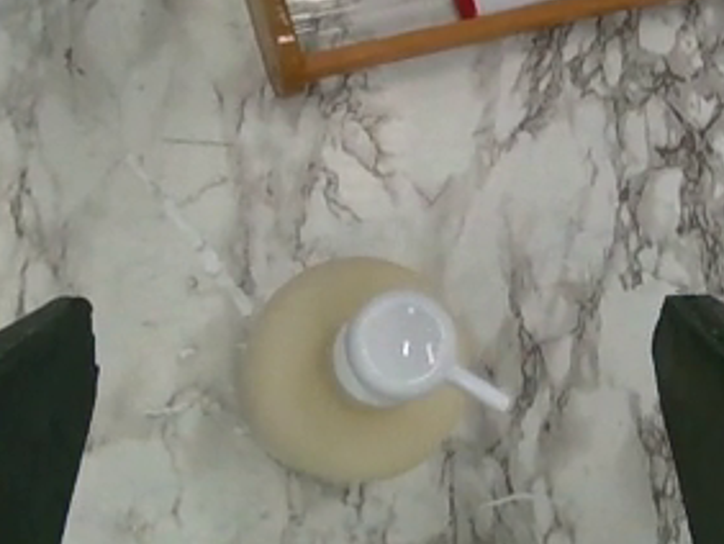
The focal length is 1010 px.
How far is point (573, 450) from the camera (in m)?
0.466
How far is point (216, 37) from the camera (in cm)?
47.9
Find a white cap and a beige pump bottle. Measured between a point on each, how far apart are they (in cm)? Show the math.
White cap: at (399, 345), depth ≈ 27.1 cm
Beige pump bottle: at (353, 378), depth ≈ 27.9 cm
Difference in the image plane ≈ 1.7 cm
Depth difference = 27.9 - 27.1 = 0.8 cm
Distance = √(difference in the image plane² + depth difference²) = √(1.7² + 0.8²) = 1.9 cm
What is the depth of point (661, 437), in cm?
47.6
